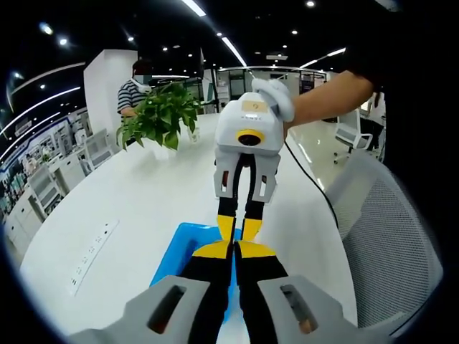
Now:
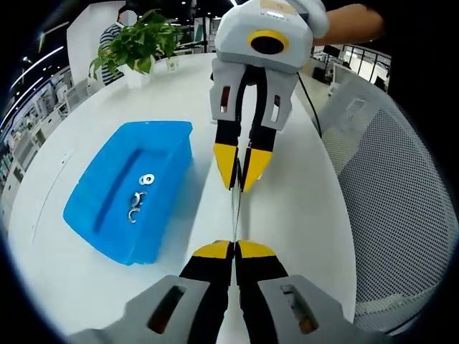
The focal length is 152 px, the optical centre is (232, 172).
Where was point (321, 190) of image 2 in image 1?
[330, 257]
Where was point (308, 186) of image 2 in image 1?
[321, 257]
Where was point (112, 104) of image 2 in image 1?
[144, 177]
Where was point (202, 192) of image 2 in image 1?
hidden
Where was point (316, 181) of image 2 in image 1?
[327, 252]
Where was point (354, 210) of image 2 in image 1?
[357, 263]
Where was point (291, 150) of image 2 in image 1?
[309, 230]
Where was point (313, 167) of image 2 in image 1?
[325, 241]
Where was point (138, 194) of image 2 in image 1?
hidden
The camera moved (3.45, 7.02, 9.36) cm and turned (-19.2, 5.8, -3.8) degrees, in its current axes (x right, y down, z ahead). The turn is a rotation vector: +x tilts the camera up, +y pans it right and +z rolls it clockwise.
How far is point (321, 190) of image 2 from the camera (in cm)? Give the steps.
Same point in image 1: (330, 257)
Lens distortion: too large to triangulate
Depth: about 18.0 cm
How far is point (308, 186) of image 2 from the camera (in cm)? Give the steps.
Same point in image 1: (321, 257)
Lens distortion: too large to triangulate
Depth: about 18.4 cm
